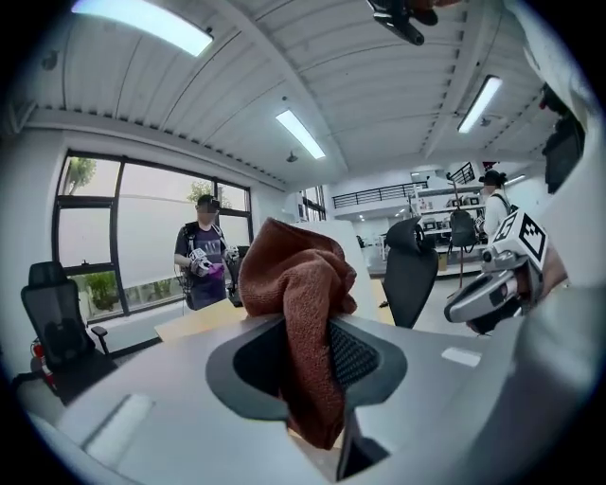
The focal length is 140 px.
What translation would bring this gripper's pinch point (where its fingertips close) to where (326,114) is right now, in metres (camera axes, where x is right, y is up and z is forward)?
(0.341, 1.927, 1.534)

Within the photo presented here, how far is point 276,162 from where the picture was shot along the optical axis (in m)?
2.90

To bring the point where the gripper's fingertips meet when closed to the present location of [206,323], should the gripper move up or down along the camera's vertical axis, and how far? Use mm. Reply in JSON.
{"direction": "down", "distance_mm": 348}

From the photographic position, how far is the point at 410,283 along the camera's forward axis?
0.53 m

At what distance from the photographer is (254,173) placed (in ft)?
9.73

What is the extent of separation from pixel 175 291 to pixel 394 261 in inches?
110.38

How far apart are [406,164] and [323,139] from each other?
2.19 metres

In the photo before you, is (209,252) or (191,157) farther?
(191,157)

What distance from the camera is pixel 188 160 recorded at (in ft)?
5.79

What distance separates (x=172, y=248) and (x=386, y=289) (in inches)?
108.25

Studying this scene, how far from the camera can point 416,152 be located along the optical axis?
2.47 metres

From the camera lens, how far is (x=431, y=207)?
223.7cm

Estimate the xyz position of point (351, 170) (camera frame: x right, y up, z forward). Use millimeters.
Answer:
(1286, 1890, 3360)

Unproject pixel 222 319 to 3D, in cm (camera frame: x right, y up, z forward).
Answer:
(-40.7, -39.2, 61.8)

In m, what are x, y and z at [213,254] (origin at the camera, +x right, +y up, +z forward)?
(-0.768, -0.101, 1.120)

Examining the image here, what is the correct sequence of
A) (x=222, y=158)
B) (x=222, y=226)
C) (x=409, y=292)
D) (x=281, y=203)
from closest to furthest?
(x=409, y=292) < (x=222, y=158) < (x=222, y=226) < (x=281, y=203)

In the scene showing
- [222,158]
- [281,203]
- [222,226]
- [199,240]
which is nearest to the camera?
[199,240]

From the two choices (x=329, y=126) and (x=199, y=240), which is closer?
(x=199, y=240)

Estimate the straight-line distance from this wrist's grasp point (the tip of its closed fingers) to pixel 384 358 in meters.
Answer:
0.07

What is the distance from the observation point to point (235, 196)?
298.2cm

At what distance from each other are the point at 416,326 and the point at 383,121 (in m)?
2.99

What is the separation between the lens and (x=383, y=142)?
90.04 inches

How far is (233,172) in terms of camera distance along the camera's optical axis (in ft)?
8.48

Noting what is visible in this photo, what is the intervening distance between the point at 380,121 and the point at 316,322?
114.16 inches

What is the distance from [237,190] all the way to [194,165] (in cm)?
117.3

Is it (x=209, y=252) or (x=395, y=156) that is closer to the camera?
(x=209, y=252)

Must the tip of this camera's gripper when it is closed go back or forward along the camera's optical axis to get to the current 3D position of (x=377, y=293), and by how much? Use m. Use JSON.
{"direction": "forward", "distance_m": 0.635}
